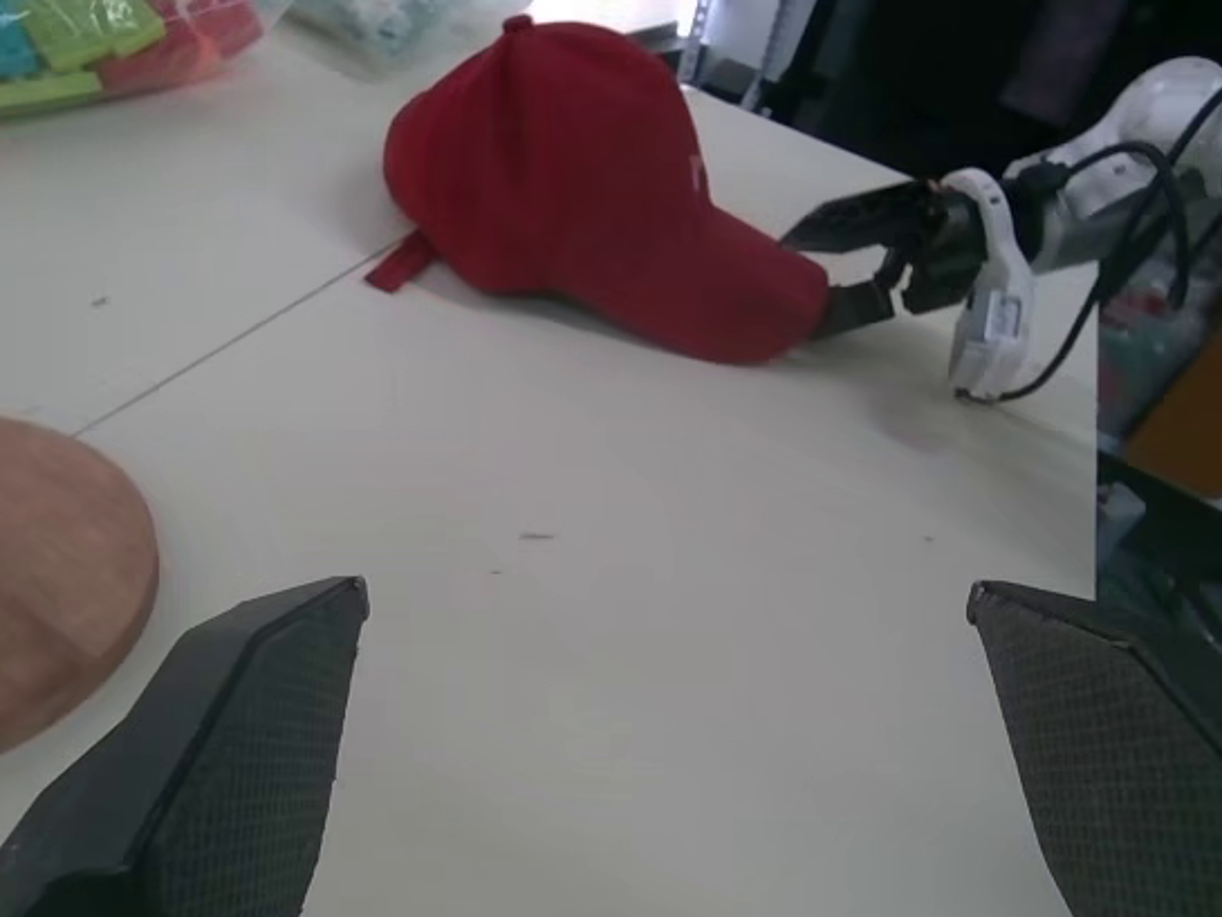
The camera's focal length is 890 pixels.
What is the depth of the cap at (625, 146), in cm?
46.2
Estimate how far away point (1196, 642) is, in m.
0.076
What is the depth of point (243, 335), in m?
0.372
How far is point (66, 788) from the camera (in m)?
0.062
